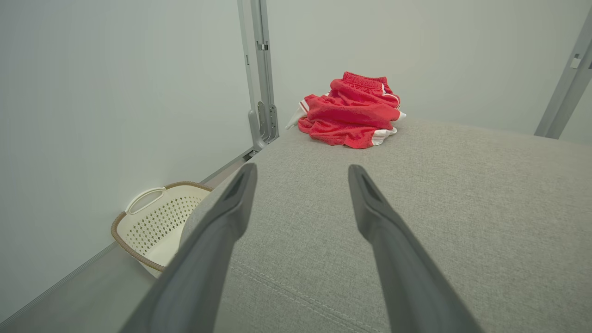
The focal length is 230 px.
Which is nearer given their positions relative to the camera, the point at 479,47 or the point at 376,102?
the point at 376,102

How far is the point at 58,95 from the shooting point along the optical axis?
17.13 inches

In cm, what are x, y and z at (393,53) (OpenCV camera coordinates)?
(32.1, -34.7, 75.2)

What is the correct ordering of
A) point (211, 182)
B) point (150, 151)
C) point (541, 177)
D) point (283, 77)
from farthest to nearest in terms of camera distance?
point (283, 77) → point (211, 182) → point (150, 151) → point (541, 177)

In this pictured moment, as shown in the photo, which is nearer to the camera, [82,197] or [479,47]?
[82,197]

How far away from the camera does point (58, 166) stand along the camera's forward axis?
459 millimetres

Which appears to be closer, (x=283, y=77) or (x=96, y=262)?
(x=96, y=262)

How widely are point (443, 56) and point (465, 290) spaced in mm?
724

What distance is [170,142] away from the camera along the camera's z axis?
677 mm

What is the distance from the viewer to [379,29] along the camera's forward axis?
2.425 feet

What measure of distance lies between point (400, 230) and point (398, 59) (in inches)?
32.49

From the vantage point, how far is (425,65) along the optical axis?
2.381 ft

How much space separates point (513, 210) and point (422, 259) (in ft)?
0.96

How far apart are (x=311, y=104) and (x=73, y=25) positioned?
0.51 metres

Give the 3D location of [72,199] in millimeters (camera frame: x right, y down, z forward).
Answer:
(-514, 97, 492)

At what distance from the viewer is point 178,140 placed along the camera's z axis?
0.70 metres

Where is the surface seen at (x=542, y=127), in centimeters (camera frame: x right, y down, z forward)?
(74.4, -9.0, 65.6)

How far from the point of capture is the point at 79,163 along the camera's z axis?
0.49 m

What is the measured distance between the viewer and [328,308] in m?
0.21

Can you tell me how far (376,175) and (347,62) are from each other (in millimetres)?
632

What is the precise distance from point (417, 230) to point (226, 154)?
0.78 m

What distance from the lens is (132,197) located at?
61.3 cm

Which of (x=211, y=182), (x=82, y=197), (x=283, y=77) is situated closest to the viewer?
(x=82, y=197)
